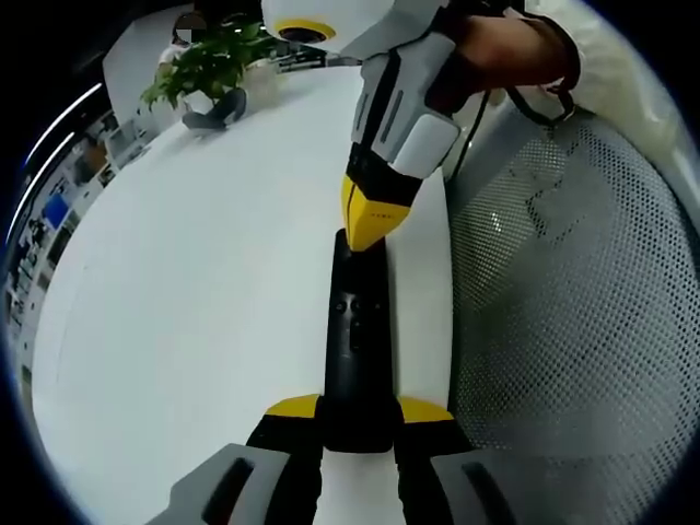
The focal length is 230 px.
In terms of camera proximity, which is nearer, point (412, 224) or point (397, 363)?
point (397, 363)

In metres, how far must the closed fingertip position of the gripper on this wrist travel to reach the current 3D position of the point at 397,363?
0.027

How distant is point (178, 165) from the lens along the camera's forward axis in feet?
0.990

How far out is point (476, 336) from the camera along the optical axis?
145 millimetres

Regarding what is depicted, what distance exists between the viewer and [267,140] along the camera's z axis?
299 mm

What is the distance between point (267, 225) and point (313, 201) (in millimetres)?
49

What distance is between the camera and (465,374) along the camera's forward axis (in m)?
0.136

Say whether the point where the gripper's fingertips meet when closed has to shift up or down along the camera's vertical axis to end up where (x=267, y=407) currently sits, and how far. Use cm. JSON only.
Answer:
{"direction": "down", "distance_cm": 2.9}

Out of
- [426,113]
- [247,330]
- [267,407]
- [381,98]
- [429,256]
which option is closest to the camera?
[426,113]

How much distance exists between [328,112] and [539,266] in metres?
0.431

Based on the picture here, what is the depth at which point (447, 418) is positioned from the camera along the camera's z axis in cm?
8.0

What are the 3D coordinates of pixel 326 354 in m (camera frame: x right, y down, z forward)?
(-0.021, 0.046, 0.135)

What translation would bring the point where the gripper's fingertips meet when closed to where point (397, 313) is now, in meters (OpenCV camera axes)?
(0.027, -0.028, 0.027)

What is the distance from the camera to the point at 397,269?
0.169 meters

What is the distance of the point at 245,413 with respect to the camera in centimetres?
11.6

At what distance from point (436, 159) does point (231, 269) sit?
0.561ft

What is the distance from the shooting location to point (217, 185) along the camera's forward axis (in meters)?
0.242

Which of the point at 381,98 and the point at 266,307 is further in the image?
the point at 266,307

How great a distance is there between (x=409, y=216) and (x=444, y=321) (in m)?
0.099

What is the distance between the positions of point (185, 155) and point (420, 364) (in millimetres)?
542

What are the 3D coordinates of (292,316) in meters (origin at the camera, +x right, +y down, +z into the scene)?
(-0.047, 0.025, 0.151)

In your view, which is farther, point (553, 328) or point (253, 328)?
point (253, 328)

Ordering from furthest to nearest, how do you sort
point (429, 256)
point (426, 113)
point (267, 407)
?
1. point (429, 256)
2. point (267, 407)
3. point (426, 113)

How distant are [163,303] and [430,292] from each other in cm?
23.3

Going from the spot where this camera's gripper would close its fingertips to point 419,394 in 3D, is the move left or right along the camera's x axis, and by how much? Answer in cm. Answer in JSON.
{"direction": "right", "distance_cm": 3.7}

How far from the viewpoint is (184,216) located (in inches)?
8.48

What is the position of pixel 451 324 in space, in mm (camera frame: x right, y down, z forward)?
(61, 31, 147)
